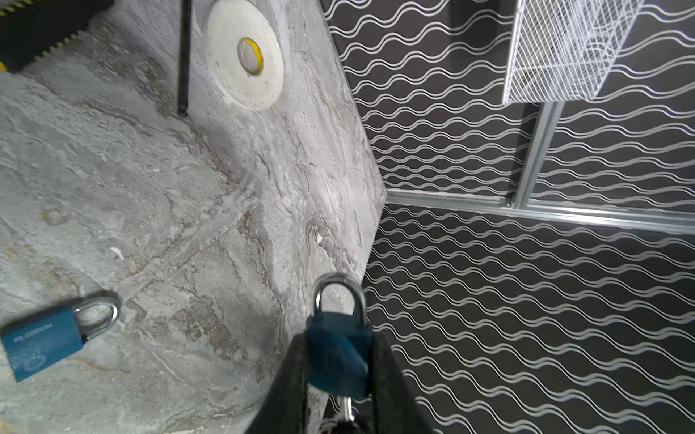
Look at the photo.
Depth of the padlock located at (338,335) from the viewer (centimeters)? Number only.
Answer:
8
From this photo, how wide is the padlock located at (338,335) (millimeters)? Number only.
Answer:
24
